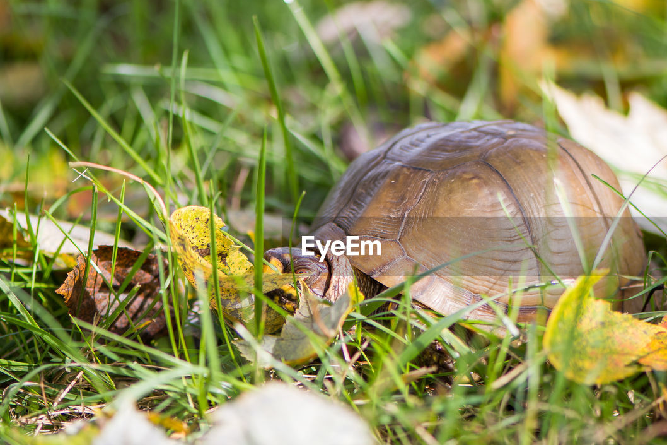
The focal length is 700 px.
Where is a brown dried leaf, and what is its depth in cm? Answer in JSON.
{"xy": [116, 292], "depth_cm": 27.9}
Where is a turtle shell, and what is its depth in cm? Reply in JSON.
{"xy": [486, 218], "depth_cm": 29.5}
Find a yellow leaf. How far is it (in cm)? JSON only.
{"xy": [227, 266], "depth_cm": 25.3}
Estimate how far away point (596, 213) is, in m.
0.32
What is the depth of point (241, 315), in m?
0.25
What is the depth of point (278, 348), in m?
0.24
